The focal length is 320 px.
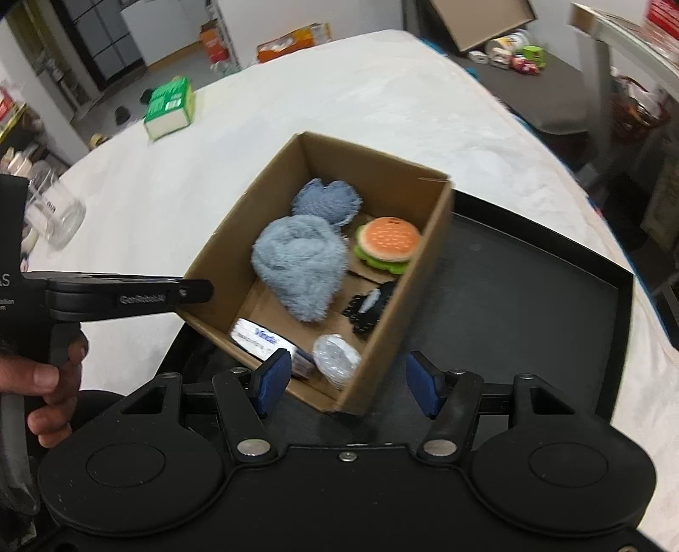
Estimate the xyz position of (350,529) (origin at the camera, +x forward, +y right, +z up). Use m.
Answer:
(0.037, 0.000, -0.037)

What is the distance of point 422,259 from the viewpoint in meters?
0.217

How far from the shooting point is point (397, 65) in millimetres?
492

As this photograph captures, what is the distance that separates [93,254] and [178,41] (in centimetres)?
247.4

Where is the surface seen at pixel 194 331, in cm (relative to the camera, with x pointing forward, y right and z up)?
(29.0, -15.5, -5.2)

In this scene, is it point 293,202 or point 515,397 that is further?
point 293,202

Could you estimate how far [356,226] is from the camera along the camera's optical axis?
0.318 metres

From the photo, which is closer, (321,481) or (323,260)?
(321,481)

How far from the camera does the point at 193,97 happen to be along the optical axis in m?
0.549

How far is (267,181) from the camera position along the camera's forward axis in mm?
261

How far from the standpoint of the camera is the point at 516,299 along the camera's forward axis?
11.00 inches

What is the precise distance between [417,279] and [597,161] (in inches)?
24.11

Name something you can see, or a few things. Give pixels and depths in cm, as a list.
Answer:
- denim heart cushion (327,202): 29.1 cm
- fluffy grey-blue plush (297,268): 24.1 cm
- open brown cardboard box (429,238): 21.6 cm
- black tray (531,306): 27.4 cm
- plush hamburger (388,242): 27.5 cm

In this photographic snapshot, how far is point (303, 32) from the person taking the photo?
3.632 feet

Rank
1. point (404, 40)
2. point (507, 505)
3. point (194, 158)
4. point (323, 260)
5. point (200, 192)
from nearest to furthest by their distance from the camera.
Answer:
point (507, 505)
point (323, 260)
point (200, 192)
point (194, 158)
point (404, 40)

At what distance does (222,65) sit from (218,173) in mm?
1191

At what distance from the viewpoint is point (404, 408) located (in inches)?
9.91

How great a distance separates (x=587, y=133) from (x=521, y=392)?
636 millimetres
